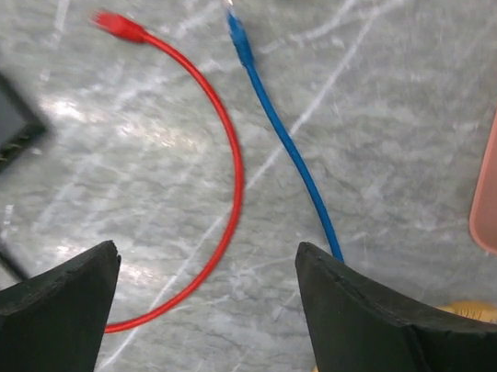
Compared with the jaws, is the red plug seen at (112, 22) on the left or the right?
Left
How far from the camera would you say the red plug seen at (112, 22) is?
25.4 centimetres
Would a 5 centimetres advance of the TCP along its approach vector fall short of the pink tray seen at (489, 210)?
Yes
